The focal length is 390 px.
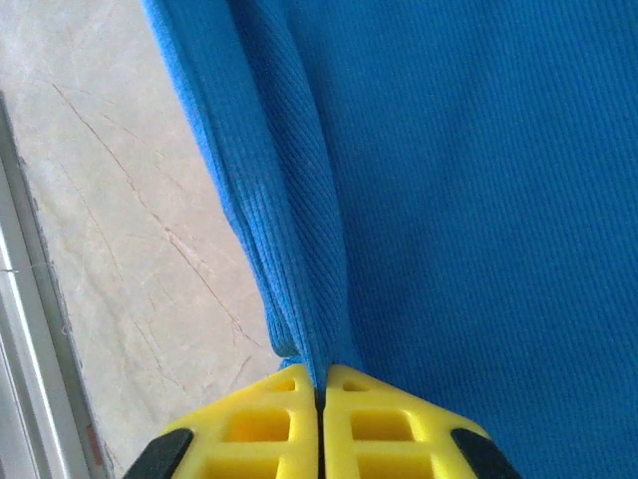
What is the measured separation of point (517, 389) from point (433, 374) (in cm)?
2.4

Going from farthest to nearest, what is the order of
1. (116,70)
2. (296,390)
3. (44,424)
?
(44,424), (116,70), (296,390)

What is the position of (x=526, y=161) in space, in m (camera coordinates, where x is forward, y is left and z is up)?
(0.110, -0.060, 0.023)

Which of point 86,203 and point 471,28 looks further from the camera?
point 86,203

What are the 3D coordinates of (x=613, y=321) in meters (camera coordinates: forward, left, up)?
(0.106, -0.082, -0.022)

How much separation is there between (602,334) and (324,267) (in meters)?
0.080

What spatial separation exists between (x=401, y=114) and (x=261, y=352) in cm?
9.5

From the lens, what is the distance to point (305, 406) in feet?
0.232

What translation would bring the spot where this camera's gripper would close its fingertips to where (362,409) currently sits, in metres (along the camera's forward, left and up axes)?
(-0.023, -0.007, 0.005)

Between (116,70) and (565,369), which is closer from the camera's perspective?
(565,369)

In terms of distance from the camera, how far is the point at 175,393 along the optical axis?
0.155 meters

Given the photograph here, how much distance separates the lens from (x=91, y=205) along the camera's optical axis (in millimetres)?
161

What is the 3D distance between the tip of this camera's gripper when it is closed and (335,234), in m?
0.039

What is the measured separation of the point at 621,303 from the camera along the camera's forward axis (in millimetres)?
105

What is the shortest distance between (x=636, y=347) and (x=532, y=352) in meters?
0.025

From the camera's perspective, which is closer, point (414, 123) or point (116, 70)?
point (414, 123)

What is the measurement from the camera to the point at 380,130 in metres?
0.120

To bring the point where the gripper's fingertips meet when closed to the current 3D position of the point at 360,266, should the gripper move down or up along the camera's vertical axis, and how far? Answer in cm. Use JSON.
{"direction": "up", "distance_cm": 2.7}

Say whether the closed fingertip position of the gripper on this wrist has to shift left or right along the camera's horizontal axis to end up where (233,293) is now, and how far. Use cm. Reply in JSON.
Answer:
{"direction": "left", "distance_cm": 3.1}

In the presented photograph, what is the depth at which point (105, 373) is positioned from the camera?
0.542ft

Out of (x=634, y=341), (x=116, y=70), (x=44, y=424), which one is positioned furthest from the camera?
(x=44, y=424)

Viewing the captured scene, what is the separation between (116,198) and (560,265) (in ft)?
0.521

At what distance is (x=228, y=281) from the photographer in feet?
0.476

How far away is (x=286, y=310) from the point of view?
0.089 meters

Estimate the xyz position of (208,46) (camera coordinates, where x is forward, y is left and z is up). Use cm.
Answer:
(10.2, 2.8, 5.1)

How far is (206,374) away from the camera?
15.1 cm

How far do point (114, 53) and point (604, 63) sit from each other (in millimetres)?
166
